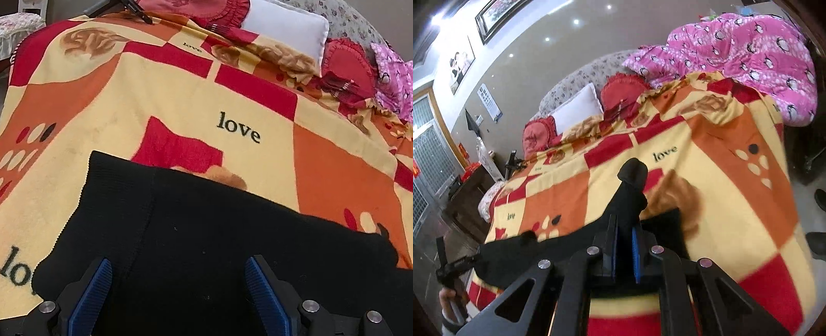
Where along the depth axis is the point at <259, 264>, counting from the camera?
Around 0.112 metres

depth from camera for the white chair located at <6, 27>
Around 0.644 metres

From the camera's point of view, is the point at <139, 279> or the tripod located at <125, 4> farther away?
The tripod located at <125, 4>

Distance of the white chair located at <6, 27> relative to the tripod located at <125, 4>?
Around 0.643 metres

Is the point at <159, 211> farther from the camera than the point at <113, 57>? Return a boolean.
False

